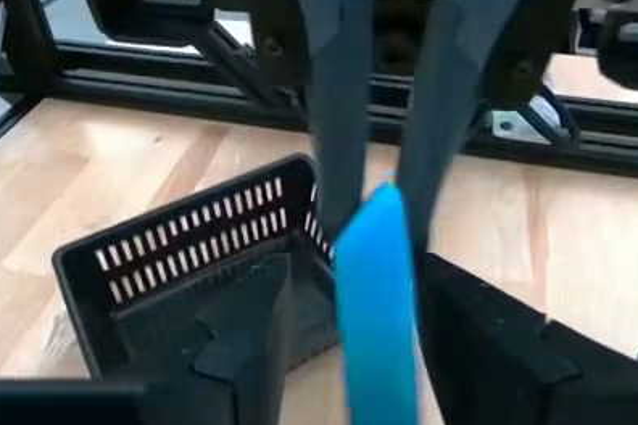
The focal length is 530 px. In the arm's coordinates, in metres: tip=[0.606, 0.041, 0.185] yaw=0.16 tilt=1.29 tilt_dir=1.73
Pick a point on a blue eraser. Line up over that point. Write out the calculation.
Blue eraser: pixel (371, 247)
Spot straight below the gripper: (352, 274)
Gap right in the image ~ 0.002 m
Gap up in the image ~ -0.015 m, ignoring height (the point only appears above the landing spot because of the viewpoint)
Image right, in the arm's axes = (cos(yaw), sin(yaw)) = (cos(0.16), sin(0.16)) = (0.987, 0.159)
Image up, in the arm's axes = (-sin(yaw), cos(yaw)) = (-0.159, 0.987)
Move = gap right * image right + gap up * image up = 0.002 * (0.987, 0.159) + (-0.015) * (-0.159, 0.987) = (0.004, -0.014) m
Goal = tip + move = (0.606, 0.041) + (0.004, -0.014) = (0.610, 0.027) m
Distance to move = sqrt(0.004**2 + (-0.014)**2) = 0.015 m
Already lined up (within 0.02 m)? 0.015 < 0.02, so yes
